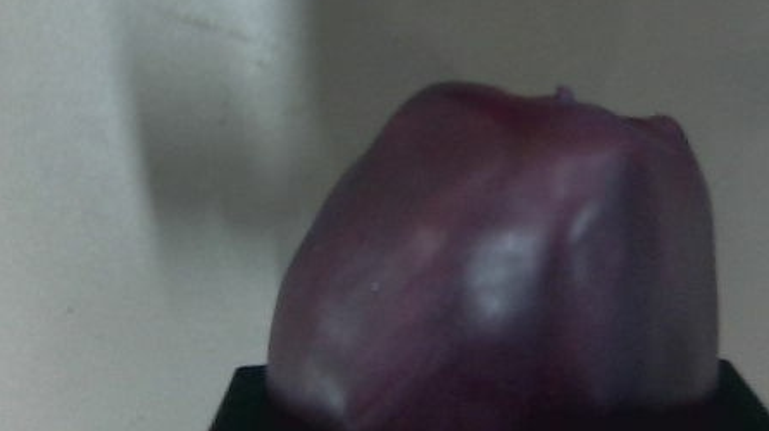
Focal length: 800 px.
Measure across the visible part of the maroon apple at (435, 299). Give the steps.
Physical size ≈ 7.9 cm
Endpoints: (278, 299), (714, 299)
Size in the image = 714 - 278 = 436 px
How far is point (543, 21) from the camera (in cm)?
17.1
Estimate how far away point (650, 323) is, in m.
0.125
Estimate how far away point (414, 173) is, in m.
0.131
